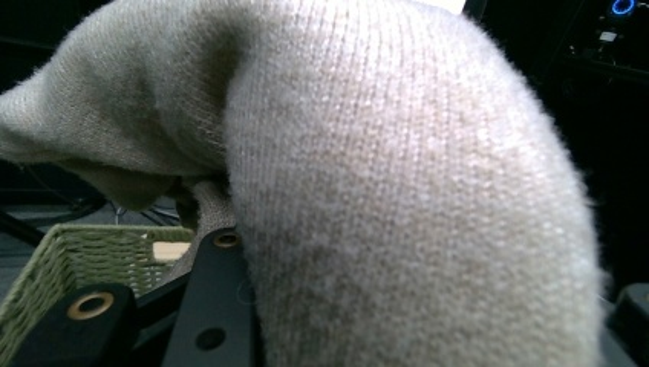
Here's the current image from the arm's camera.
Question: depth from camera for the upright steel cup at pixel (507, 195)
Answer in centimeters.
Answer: There isn't an upright steel cup in this view.

Question: Under 2 centimeters from the camera, the cloth at pixel (398, 190)?
Answer: no

Question: Distance of pixel (231, 265) relative to the basket at pixel (46, 268)? Answer in centimeters.
Answer: 33.9 centimeters

